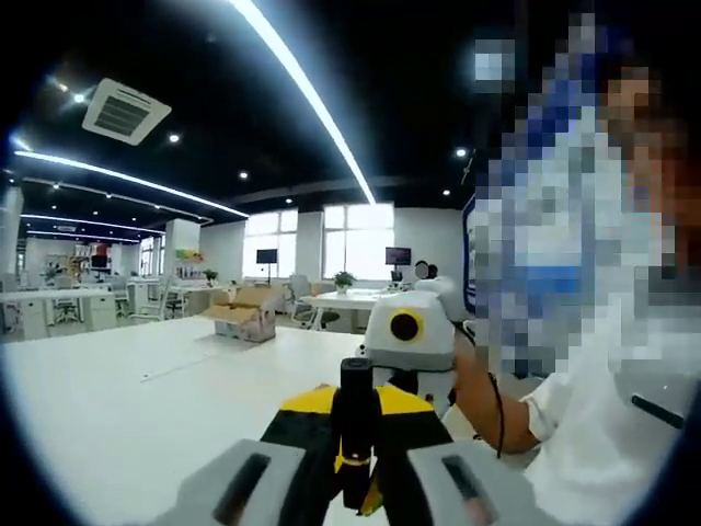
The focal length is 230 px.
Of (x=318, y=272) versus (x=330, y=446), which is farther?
(x=318, y=272)

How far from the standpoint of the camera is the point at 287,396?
1.387 ft

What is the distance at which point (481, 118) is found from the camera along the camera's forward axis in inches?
82.16

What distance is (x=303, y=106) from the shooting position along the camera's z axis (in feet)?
7.031

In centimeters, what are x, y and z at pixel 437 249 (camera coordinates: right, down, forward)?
(169.5, -56.8, 457.5)

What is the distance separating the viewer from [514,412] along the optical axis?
0.256m

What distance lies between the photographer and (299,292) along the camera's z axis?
2796 millimetres

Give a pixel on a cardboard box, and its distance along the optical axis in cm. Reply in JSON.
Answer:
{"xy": [244, 316], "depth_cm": 72.8}

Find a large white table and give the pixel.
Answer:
(121,404)

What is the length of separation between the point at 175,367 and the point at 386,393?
2.070 feet

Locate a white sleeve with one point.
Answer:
(597, 427)

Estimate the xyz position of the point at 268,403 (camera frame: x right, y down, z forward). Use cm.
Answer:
(-17.0, 24.9, 38.1)

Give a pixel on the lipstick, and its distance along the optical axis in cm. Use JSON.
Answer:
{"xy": [354, 434], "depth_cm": 9.3}

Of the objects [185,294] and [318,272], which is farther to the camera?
[318,272]

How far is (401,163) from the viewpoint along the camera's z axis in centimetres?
355.0

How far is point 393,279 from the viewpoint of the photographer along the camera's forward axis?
14.682 ft

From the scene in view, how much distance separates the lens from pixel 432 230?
4.635 metres

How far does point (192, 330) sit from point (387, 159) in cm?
361.3

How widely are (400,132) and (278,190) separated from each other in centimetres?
281.7

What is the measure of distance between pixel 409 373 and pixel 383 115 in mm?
3023
